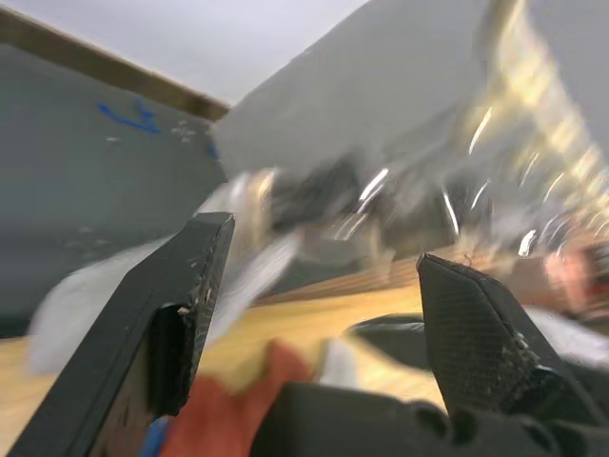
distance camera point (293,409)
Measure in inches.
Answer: 2 in, roughly.
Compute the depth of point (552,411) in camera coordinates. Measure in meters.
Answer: About 0.06 m.
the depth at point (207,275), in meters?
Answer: It's 0.07 m away.
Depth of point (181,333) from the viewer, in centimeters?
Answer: The depth is 7 cm.
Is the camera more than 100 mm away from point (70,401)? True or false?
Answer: False
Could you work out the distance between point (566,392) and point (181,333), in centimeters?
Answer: I get 7 cm.
